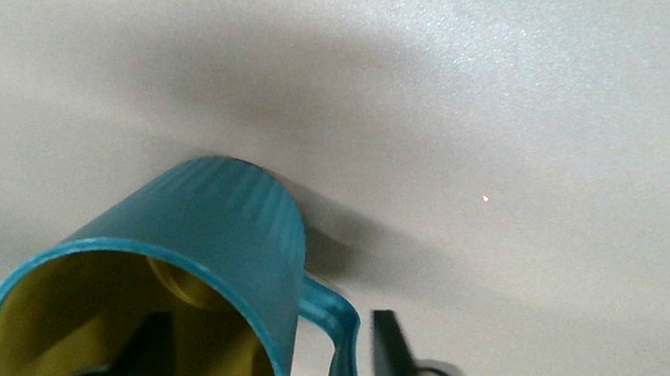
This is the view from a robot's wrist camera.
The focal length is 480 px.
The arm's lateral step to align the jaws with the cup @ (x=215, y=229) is 14 mm to the left.
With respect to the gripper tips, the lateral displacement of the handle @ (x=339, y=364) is 25 mm to the right.
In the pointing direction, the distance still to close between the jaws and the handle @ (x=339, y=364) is 12 mm.
